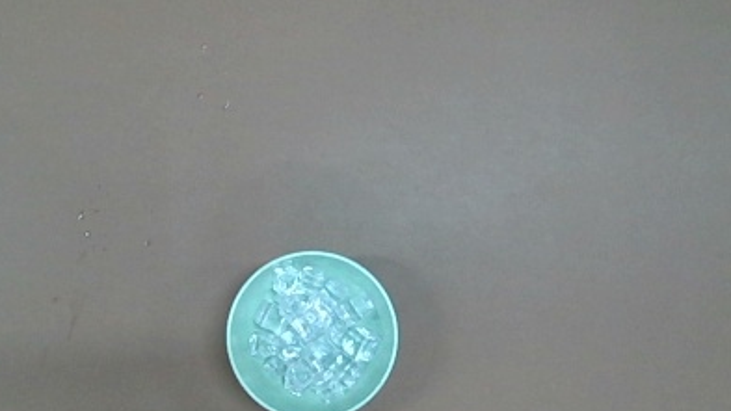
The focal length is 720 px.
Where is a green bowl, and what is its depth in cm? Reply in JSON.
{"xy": [263, 384], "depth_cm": 58.6}
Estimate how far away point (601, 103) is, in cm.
62.4
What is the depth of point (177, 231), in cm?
61.8
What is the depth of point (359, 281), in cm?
58.4
